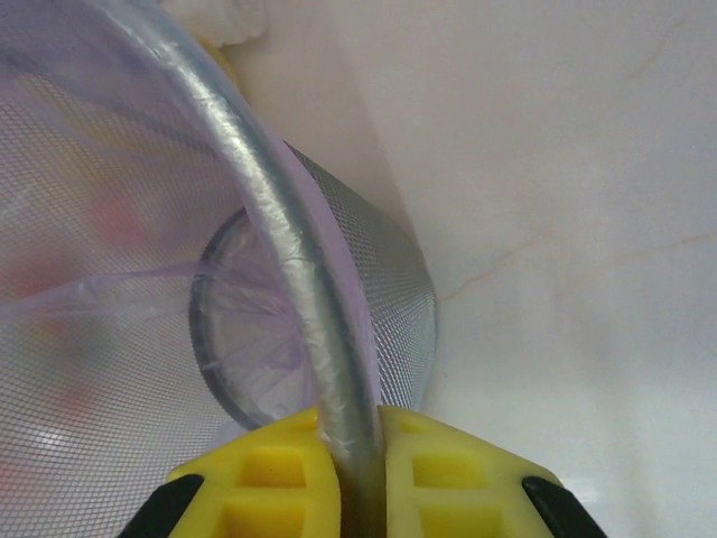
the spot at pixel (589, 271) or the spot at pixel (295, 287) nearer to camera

The spot at pixel (295, 287) is the nearer one.

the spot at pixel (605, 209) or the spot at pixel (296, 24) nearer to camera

The spot at pixel (605, 209) is the nearer one.

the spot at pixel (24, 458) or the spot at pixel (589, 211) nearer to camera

The spot at pixel (24, 458) is the nearer one.

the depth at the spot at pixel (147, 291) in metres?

It's roughly 0.325 m from the lens.

